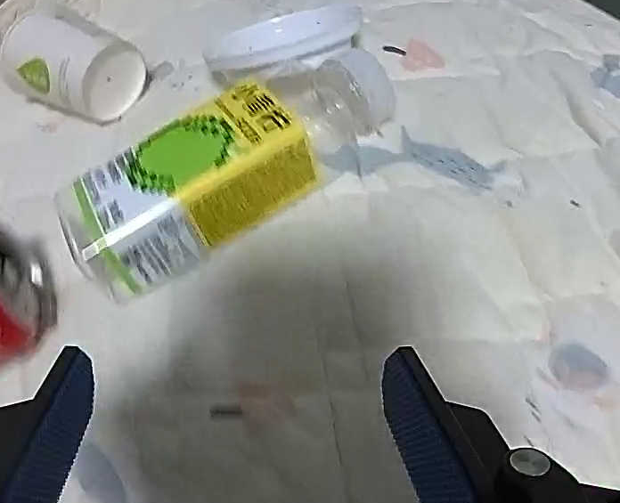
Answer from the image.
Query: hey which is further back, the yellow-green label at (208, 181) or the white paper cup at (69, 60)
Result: The white paper cup.
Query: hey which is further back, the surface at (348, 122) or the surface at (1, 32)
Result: The surface at (1, 32).
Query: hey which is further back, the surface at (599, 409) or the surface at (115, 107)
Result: The surface at (115, 107).
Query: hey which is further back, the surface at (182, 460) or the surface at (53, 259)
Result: The surface at (53, 259).
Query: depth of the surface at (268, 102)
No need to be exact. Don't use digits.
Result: Twenty-four centimetres.
